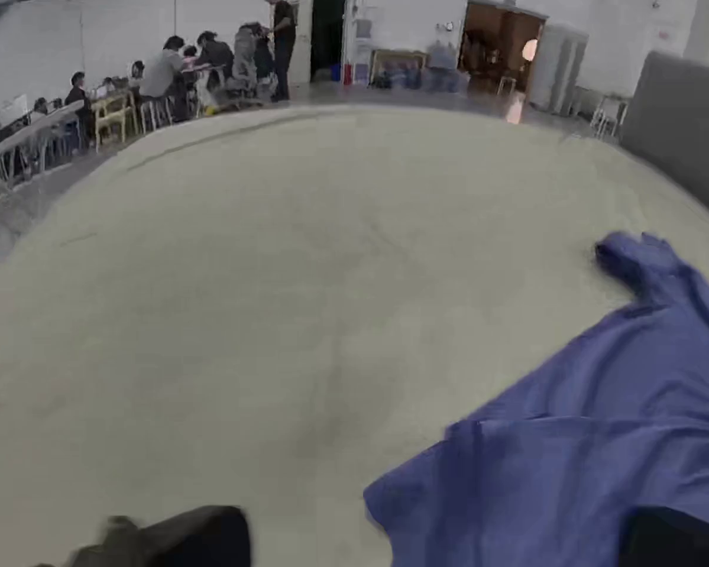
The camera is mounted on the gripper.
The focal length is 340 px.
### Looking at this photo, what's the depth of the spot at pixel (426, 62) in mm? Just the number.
5306

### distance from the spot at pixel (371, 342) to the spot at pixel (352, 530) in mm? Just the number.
146

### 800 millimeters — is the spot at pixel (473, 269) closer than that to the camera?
yes

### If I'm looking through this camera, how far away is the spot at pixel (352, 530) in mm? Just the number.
155

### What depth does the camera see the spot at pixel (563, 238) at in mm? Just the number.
403

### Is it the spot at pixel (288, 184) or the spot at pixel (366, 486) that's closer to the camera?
spot at pixel (366, 486)

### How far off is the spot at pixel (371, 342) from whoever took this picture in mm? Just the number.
269

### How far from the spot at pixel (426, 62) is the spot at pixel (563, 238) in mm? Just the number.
6382

